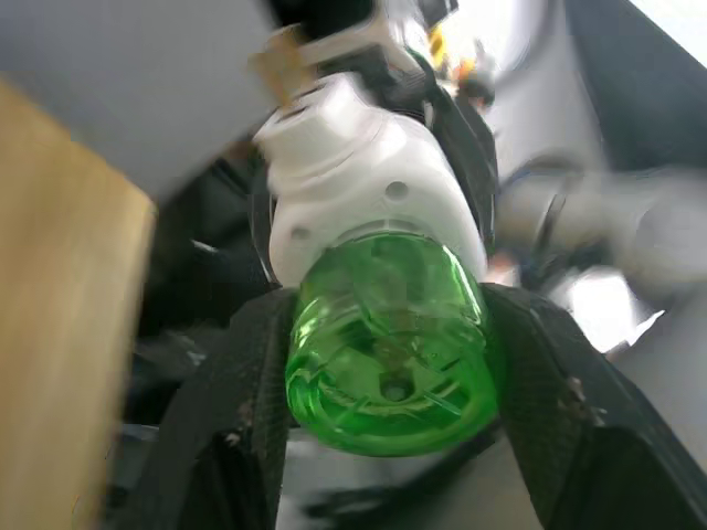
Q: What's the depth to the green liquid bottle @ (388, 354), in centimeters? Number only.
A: 7.8
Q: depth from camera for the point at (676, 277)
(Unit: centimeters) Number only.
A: 26.4
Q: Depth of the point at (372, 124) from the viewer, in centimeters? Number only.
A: 10.3
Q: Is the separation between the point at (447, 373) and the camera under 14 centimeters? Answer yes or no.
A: yes
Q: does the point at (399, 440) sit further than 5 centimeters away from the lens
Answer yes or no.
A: yes
